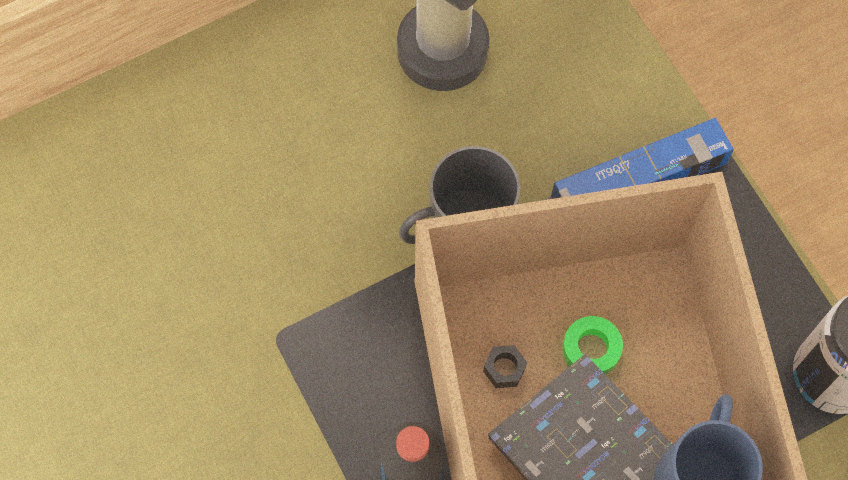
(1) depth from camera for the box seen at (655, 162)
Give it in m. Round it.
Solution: 1.6
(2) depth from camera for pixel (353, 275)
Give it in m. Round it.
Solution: 1.6
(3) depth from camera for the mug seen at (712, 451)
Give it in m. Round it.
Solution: 1.4
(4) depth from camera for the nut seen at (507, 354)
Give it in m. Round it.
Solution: 1.5
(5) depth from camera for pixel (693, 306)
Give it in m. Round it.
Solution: 1.5
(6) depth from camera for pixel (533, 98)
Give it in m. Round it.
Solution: 1.6
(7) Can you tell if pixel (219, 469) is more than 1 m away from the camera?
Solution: yes
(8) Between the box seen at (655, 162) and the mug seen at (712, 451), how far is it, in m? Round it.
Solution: 0.3
